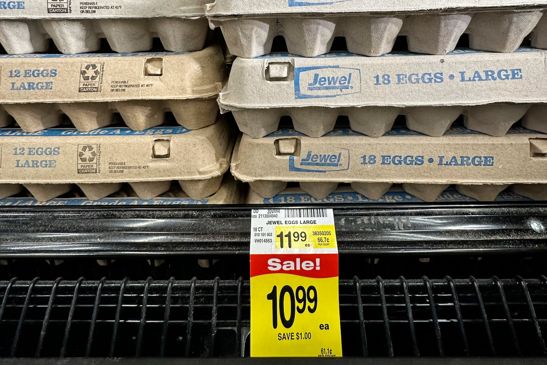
How far is the barcode @ column 306, row 213 located from the black metal wire @ column 47, row 317?
A: 0.067 m B: 0.381 m C: 0.214 m D: 0.120 m
Answer: C
How far is the spot at pixel column 529, row 66 located from the yellow price tag @ column 294, row 285?
A: 1.411 m B: 0.143 m C: 0.658 m D: 0.307 m
Answer: D
How far is the spot at pixel column 68, row 48 located from the spot at pixel column 356, row 43?
A: 0.652 m B: 0.308 m
Answer: B
